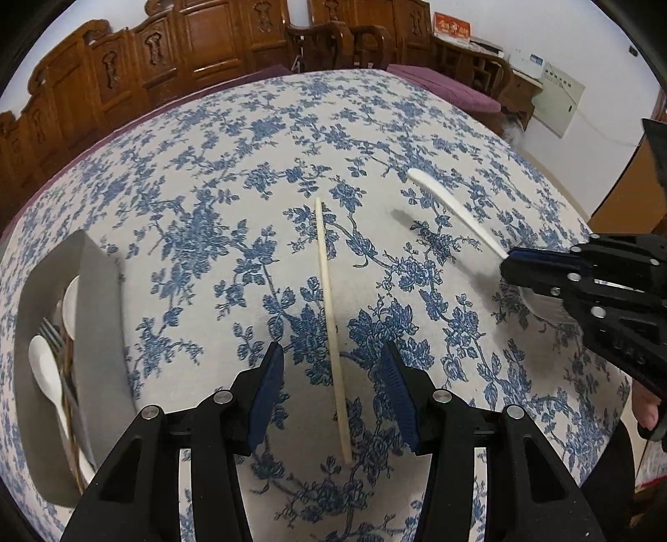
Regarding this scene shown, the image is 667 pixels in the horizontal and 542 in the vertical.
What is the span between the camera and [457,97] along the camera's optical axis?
677 mm

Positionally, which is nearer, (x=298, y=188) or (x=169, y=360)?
(x=169, y=360)

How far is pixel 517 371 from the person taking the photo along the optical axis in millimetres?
142

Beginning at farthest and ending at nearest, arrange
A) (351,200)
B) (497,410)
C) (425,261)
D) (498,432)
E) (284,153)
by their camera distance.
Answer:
(284,153) > (351,200) > (425,261) > (497,410) > (498,432)

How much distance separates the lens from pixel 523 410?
0.06m

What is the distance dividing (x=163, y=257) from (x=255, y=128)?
21.9cm

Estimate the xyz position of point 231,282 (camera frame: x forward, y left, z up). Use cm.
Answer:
(17.2, 7.2, 0.1)

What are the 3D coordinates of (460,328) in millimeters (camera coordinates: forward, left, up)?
(159, -88, -31)

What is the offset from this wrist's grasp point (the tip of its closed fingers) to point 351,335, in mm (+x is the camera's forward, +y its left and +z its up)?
(26, -11, 3)

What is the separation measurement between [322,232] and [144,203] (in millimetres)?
211

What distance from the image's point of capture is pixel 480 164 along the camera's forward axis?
0.867ft

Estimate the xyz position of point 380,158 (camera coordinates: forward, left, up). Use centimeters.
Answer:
(25.1, -5.1, 13.5)

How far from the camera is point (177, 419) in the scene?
0.223ft

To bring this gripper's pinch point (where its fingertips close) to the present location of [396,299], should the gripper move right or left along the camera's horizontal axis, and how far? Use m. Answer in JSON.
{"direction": "right", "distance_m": 0.043}

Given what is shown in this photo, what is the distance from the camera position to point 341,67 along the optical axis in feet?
1.72

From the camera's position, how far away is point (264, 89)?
1.255 ft

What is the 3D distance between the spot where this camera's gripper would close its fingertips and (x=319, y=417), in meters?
0.04

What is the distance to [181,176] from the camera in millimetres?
238

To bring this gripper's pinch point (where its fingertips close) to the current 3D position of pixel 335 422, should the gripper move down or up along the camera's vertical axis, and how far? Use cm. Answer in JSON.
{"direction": "down", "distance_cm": 4.3}

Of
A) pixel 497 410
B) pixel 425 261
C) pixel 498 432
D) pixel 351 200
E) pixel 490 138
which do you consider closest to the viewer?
pixel 498 432

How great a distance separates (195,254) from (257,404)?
14.9 centimetres

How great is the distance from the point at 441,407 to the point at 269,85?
0.58 m

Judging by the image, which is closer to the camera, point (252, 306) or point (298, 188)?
point (252, 306)

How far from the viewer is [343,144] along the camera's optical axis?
10.38 inches

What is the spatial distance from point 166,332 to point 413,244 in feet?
0.65

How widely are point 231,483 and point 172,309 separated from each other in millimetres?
151

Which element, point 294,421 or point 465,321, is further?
point 465,321
